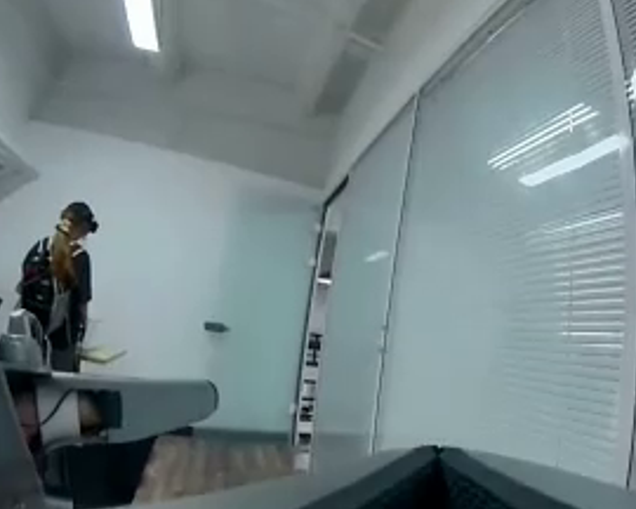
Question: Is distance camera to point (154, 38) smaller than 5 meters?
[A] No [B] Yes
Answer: B

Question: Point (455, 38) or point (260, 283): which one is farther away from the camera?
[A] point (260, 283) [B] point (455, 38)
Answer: A

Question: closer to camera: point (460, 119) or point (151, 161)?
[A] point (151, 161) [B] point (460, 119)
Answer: B

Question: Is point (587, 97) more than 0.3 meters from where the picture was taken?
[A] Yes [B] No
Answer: A

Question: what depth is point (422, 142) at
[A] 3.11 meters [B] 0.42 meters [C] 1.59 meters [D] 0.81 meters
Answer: C

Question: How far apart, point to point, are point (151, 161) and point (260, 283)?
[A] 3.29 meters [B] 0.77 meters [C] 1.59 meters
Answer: C

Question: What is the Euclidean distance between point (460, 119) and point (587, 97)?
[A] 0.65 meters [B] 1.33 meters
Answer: A

